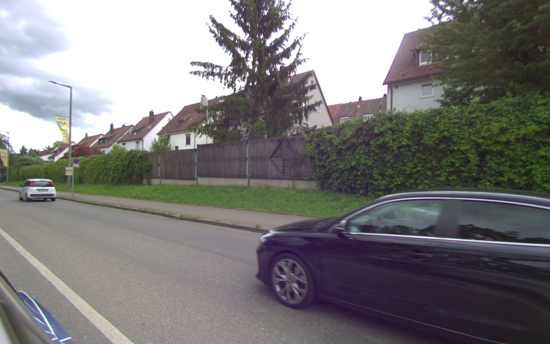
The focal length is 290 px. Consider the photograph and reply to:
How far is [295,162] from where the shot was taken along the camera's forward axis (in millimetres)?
13659

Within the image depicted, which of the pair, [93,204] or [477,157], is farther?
[93,204]

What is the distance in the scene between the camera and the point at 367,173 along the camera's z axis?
34.5 feet

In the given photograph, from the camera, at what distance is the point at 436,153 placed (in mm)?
9194

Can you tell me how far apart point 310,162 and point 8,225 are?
37.1 ft

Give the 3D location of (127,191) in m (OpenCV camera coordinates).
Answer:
(-11.89, 1.54, 23.04)

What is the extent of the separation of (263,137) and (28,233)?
38.2 ft

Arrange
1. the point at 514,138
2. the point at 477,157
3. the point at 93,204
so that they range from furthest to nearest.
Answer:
the point at 93,204
the point at 477,157
the point at 514,138

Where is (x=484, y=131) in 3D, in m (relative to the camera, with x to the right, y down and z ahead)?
(6.11, -1.16, 8.47)

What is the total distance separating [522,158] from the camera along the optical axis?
7958 mm

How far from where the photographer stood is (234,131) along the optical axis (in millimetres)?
18169

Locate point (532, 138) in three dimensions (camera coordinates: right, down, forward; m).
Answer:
(6.97, -0.88, 7.90)

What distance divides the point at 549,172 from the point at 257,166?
36.8 feet

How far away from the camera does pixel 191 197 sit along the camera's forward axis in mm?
16218

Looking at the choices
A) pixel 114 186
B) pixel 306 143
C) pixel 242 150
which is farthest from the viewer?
pixel 114 186

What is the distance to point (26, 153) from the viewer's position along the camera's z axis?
78.0 m

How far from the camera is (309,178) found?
12.8 meters

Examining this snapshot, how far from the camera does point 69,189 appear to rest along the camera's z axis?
1202 inches

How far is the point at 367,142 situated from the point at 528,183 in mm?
4623

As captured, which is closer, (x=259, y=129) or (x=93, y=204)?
(x=259, y=129)

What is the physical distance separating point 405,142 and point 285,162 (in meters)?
5.94

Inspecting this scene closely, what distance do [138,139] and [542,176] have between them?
169ft

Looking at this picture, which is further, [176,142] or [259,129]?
[176,142]
